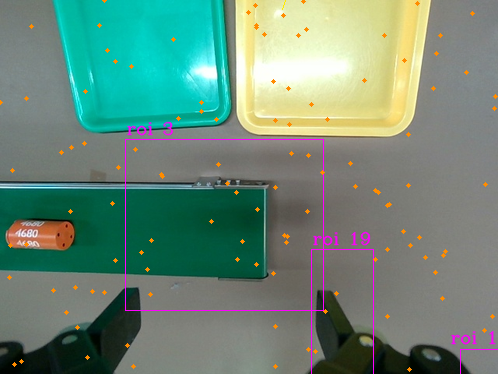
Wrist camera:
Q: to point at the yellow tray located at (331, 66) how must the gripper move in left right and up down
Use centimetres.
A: right 13.7 cm / up 21.0 cm
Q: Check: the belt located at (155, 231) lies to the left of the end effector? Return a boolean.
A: true
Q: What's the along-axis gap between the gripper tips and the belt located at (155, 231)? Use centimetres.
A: roughly 31.3 cm
